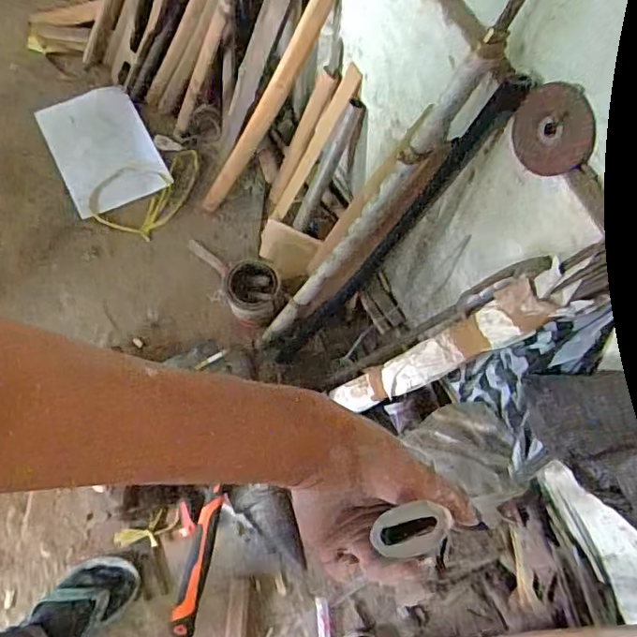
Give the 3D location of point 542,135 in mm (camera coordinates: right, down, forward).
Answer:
(261, -213, 678)

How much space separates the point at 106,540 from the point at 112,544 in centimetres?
1.4

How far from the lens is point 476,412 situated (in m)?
1.004

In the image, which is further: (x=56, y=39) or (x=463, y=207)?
(x=56, y=39)

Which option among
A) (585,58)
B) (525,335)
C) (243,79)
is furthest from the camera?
(243,79)

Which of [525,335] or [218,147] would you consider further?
[218,147]

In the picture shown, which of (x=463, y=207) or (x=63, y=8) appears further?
(x=63, y=8)

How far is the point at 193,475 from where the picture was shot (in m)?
0.282

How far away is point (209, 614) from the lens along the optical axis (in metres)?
1.016

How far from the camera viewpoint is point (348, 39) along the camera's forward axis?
101.6 cm

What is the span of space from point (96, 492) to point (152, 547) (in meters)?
0.144

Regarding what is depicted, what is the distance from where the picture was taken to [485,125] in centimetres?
73.7

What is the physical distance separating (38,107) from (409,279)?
40.24 inches

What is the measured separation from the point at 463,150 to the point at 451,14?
0.570 ft

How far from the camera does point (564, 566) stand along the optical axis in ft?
3.002

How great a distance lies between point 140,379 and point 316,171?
1011 millimetres

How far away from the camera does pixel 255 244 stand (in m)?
1.304

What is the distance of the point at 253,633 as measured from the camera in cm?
101.2

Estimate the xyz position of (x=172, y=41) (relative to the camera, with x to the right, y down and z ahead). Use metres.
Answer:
(-0.329, -0.625, 1.315)

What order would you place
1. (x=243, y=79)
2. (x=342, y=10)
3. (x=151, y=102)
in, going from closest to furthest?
(x=342, y=10)
(x=243, y=79)
(x=151, y=102)

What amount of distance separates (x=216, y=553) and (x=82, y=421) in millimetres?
891

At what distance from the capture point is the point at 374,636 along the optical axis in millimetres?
1018

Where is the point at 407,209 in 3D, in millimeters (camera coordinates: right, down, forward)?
(133, -164, 875)
